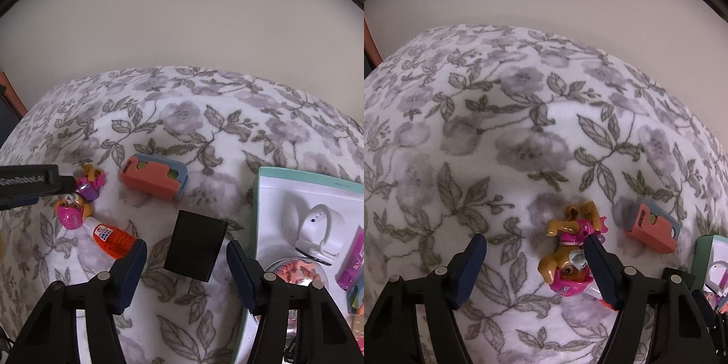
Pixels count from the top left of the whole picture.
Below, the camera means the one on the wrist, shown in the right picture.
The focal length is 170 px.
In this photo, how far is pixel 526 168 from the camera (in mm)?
168

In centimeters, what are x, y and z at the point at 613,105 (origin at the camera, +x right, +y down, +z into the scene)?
(9.1, -10.3, 20.4)

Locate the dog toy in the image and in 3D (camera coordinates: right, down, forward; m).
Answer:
(569, 249), at (0.018, 0.051, 0.123)

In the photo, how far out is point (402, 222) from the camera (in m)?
0.133

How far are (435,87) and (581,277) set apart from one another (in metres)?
0.303

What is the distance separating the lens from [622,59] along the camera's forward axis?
0.262 meters

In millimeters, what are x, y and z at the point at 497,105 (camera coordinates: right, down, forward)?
(-57, -95, 190)

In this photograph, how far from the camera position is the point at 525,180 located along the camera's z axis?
16.0 cm

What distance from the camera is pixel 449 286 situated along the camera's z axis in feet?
0.195

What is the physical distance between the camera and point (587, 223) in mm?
135

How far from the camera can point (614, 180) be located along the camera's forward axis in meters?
0.174

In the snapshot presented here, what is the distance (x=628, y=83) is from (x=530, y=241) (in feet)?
0.935

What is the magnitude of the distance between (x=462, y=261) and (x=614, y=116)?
0.222 metres

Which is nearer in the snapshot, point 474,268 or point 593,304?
point 474,268

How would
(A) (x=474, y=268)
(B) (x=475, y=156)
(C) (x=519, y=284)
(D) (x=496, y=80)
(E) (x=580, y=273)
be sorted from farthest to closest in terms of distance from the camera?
1. (D) (x=496, y=80)
2. (B) (x=475, y=156)
3. (C) (x=519, y=284)
4. (E) (x=580, y=273)
5. (A) (x=474, y=268)

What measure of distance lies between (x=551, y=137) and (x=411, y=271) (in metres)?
0.210

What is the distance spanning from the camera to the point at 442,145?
16.6 cm

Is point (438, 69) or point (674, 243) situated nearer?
point (674, 243)
